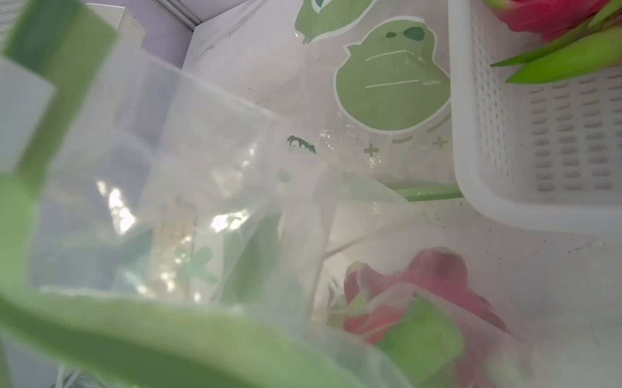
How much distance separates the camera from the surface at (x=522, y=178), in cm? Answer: 27 cm
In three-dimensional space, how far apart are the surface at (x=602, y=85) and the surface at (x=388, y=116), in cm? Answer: 17 cm
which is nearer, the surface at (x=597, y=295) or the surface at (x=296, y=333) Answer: the surface at (x=296, y=333)
